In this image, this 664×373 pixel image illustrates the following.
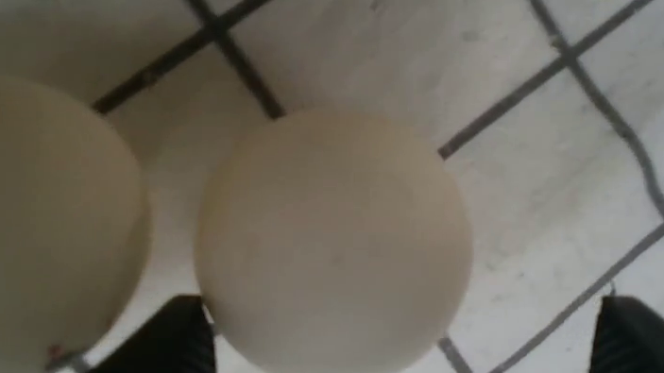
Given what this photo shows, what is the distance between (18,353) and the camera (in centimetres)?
10.2

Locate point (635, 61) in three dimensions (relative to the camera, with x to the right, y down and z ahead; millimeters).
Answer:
(53, -22, 146)

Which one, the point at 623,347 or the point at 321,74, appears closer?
the point at 623,347

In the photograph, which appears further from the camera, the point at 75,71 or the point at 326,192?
the point at 75,71

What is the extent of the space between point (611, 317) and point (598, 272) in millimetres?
45

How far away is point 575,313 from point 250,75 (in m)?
0.07

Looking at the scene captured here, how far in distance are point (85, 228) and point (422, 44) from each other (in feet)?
0.20

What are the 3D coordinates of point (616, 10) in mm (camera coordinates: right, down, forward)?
(49, -30, 144)

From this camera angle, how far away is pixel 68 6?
12.8 cm

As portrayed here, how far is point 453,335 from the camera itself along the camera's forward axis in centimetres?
14.5

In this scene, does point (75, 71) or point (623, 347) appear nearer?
point (623, 347)

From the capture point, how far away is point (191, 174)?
136 millimetres

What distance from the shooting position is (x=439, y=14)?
137 millimetres

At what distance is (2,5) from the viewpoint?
127mm

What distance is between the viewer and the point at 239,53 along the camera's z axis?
0.440ft

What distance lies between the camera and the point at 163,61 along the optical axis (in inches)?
5.21

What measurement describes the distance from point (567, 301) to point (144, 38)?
84 mm

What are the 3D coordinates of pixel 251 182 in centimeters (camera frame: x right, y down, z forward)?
(-1.0, -0.1, 11.2)

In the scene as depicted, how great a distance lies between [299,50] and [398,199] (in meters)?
0.04

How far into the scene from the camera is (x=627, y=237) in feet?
0.49
